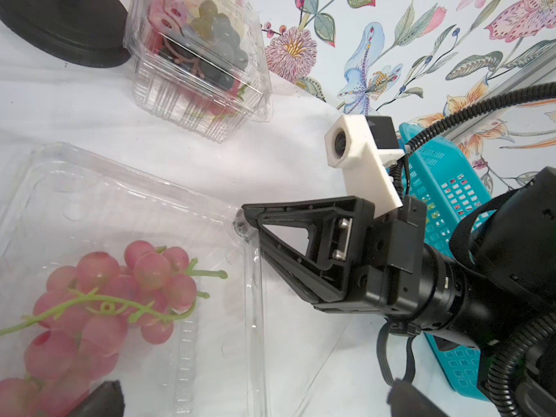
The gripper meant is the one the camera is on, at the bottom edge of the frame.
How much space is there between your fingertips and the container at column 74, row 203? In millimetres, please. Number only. 169
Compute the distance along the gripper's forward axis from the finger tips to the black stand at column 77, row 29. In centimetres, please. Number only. 21.6
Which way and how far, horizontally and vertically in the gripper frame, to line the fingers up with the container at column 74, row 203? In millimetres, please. 122 to the left, then 25 up
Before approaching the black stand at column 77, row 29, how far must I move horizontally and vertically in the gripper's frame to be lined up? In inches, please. 5.9 to the left, then 5.1 up
